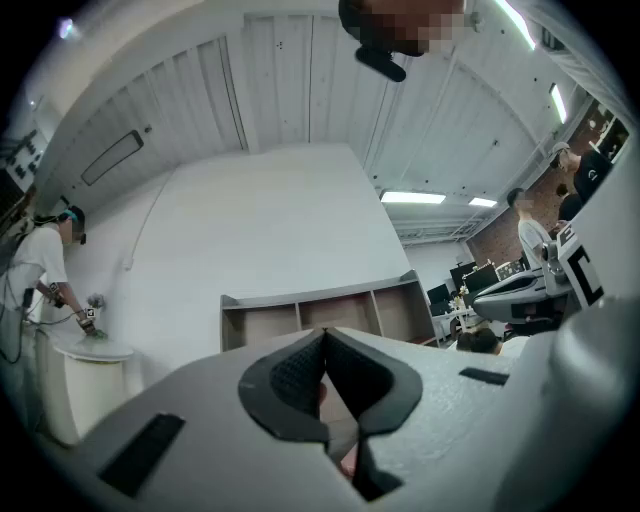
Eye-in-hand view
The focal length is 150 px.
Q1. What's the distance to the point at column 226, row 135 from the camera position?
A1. Approximately 1243 mm.

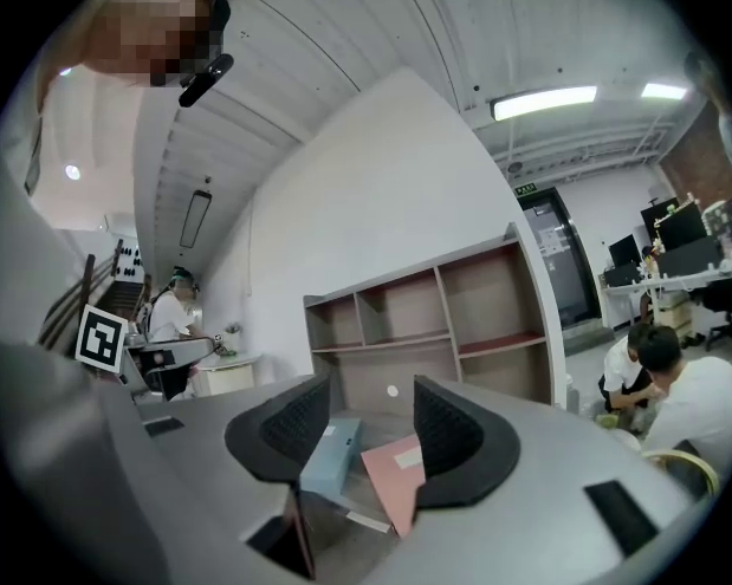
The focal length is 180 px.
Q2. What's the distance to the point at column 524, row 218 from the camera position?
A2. Approximately 480 mm.

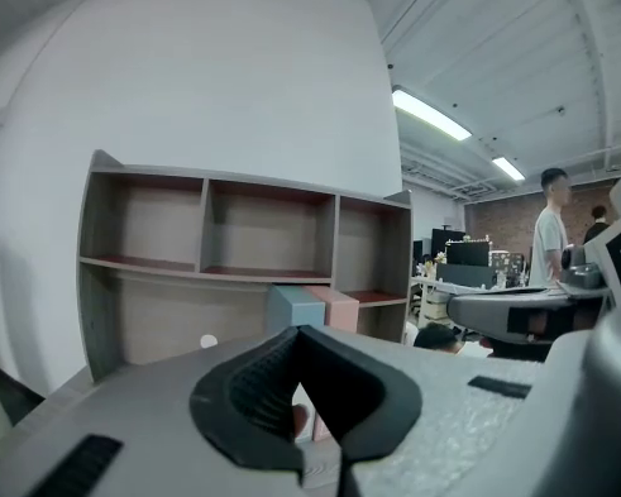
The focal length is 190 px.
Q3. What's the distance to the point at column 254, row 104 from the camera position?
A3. Approximately 520 mm.

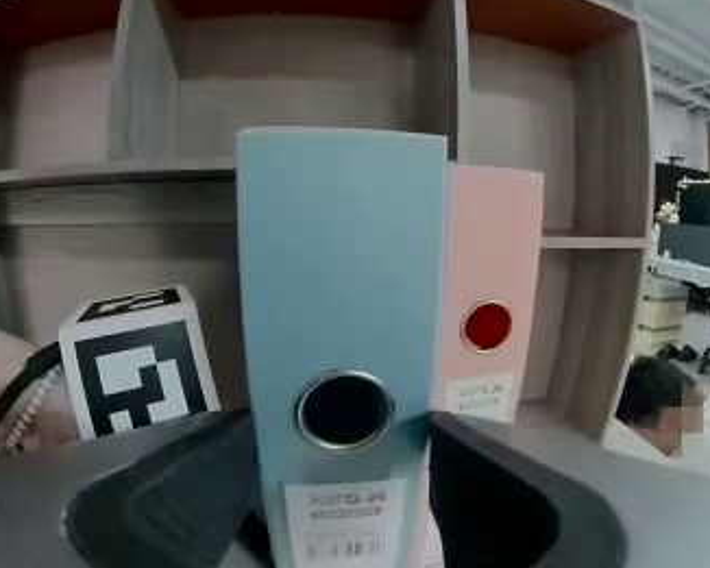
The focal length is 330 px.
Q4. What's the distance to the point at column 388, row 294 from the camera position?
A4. Approximately 90 mm.

